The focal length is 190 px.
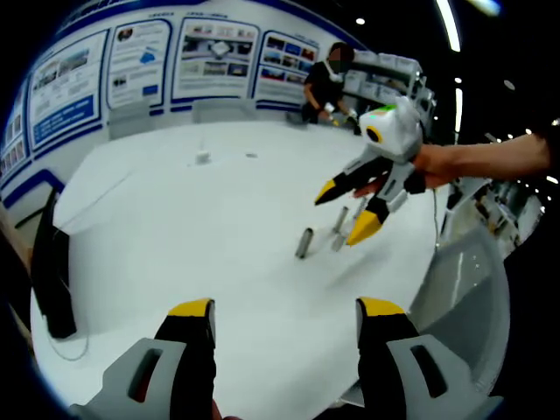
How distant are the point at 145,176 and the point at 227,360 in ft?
1.568

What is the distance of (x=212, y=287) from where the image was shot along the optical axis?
222 mm

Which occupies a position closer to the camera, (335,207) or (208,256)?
(208,256)

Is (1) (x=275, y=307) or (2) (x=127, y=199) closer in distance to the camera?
(1) (x=275, y=307)

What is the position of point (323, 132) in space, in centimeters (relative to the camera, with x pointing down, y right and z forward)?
(-57.1, 28.3, 118.9)

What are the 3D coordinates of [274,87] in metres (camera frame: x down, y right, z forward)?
(-1.719, -0.113, 2.085)

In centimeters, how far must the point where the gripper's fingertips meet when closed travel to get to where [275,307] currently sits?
12.0

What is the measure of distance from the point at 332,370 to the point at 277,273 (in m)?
0.159

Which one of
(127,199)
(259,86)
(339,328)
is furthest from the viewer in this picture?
(259,86)

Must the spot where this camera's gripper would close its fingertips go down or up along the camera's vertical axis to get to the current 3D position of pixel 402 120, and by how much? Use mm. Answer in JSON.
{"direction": "up", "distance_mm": 169}

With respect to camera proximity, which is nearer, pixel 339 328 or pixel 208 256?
pixel 339 328

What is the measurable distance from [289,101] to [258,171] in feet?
7.898

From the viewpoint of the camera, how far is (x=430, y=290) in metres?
0.307

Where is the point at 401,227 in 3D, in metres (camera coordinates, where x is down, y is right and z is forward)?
(0.034, 0.315, 0.422)

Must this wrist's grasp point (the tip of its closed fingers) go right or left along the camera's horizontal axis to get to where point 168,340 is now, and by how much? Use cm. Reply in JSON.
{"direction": "left", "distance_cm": 4.8}

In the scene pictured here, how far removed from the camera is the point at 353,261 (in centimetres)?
30.5

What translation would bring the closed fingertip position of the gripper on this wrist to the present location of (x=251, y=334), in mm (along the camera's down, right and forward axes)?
(83, -40, 68)

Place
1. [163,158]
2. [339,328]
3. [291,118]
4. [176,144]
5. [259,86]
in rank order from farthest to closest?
[259,86] → [291,118] → [176,144] → [163,158] → [339,328]

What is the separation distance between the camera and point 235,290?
0.228m

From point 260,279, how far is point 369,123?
25.4 centimetres

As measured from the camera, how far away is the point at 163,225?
11.27 inches

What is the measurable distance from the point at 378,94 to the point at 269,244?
2801 millimetres

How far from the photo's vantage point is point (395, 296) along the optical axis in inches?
9.88

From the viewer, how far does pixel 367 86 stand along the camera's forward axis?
204.7 cm

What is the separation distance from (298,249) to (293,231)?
0.197 feet

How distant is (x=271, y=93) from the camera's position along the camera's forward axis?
6.994 ft

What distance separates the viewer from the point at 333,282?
264 mm
